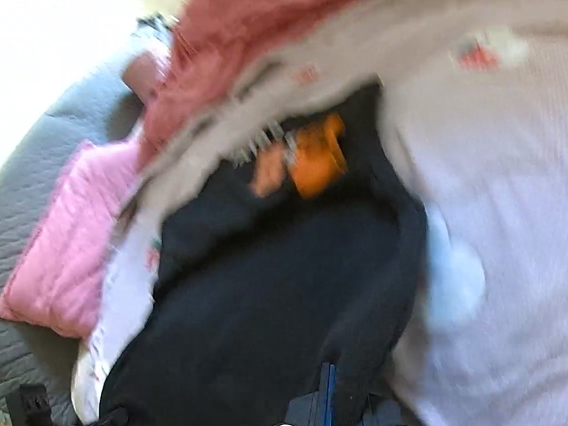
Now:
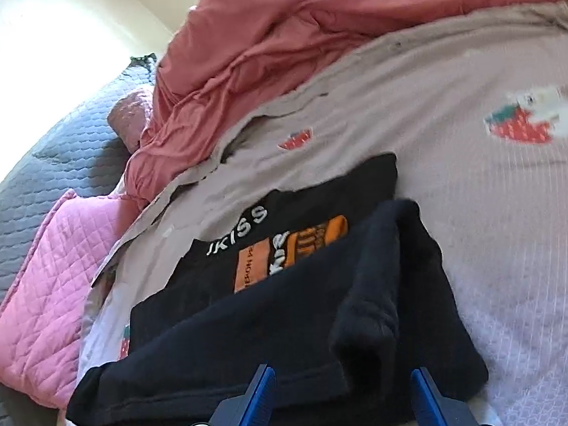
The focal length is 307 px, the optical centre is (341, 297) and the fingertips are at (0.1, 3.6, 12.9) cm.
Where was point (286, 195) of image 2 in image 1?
[296, 114]
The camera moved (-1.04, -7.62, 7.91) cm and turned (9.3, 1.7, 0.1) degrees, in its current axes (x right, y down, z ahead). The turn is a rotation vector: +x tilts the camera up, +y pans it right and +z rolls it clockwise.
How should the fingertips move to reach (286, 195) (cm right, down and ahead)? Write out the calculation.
In image 1: (296, 114)
Lens distortion: too large to triangulate
Estimated depth ~ 31.5 cm
Right of the camera ~ -6.0 cm
Down from the camera ~ -11.1 cm
Offset = (right, down, depth) - fingertips = (-6.0, -11.1, 31.5) - (0.1, 3.6, 12.9) = (-6.1, -14.7, 18.6) cm
Between the fingers? no
